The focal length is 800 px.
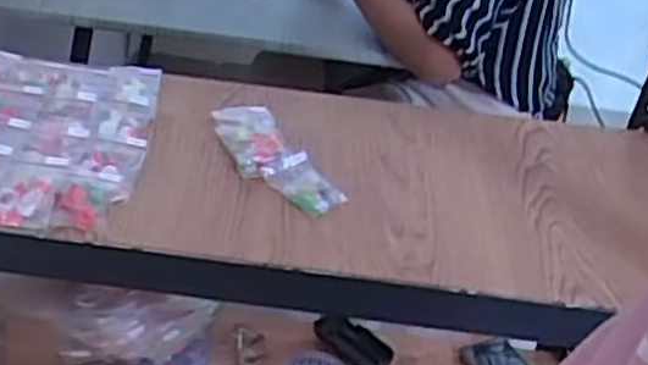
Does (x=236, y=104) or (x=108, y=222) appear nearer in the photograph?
(x=108, y=222)

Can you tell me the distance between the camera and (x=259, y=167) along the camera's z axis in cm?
78.5

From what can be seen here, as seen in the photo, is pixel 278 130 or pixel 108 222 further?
pixel 278 130

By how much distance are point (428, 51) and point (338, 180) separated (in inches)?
20.16

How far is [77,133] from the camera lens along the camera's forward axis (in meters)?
0.79

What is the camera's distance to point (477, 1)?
127.5cm

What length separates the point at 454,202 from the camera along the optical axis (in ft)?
2.67

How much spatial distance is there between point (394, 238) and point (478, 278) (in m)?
0.08

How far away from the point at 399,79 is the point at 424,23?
30.4 cm

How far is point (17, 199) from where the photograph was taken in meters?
0.69

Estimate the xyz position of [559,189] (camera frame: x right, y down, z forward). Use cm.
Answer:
(24.9, 0.7, 86.9)

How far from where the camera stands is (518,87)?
1542 mm

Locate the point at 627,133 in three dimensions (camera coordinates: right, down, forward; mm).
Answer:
(355, -58, 963)

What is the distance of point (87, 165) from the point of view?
745mm

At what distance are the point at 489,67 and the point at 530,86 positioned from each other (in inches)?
6.38

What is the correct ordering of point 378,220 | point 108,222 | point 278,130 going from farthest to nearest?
point 278,130, point 378,220, point 108,222

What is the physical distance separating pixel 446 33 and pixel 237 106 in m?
0.51

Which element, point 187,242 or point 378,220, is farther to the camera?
point 378,220

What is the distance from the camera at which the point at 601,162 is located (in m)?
0.93

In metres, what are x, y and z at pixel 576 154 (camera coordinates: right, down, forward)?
(0.287, -0.032, 0.931)

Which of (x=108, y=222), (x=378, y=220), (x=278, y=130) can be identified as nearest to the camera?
(x=108, y=222)

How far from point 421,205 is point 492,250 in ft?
0.28

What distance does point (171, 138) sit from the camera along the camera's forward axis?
0.84m
